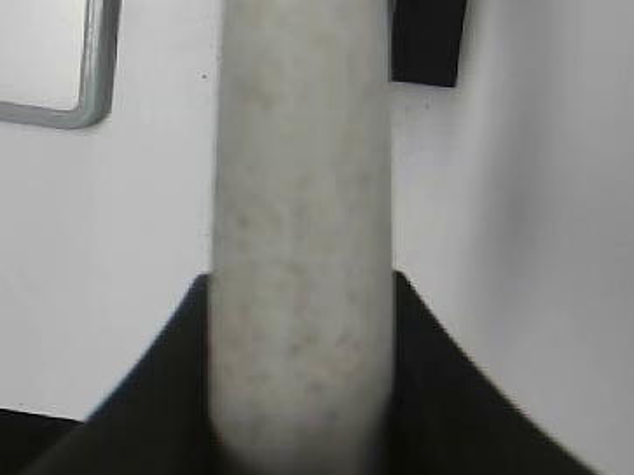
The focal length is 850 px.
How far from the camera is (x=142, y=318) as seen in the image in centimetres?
36.0

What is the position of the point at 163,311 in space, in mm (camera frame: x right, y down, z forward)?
(-64, 30, 359)

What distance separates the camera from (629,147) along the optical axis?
12.91 inches

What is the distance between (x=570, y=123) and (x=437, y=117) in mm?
50

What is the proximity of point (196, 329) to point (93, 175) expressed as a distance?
0.851 ft

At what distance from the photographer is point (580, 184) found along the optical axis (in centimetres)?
33.3

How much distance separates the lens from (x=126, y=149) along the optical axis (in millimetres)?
341

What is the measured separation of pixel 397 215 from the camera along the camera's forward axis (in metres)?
0.34

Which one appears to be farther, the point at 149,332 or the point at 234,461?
the point at 149,332

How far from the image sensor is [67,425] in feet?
1.24

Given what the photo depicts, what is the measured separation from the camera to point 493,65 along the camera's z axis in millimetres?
323

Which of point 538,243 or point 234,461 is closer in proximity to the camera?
point 234,461

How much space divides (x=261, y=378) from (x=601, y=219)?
28.3cm

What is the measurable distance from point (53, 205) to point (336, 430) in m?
0.29

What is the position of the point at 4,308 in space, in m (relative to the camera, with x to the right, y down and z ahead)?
(-0.130, 0.029, 0.362)

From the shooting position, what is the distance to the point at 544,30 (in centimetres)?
31.8

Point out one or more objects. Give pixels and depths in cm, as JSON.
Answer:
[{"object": "handle", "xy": [299, 124], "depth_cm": 7.2}]

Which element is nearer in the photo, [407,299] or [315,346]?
[315,346]
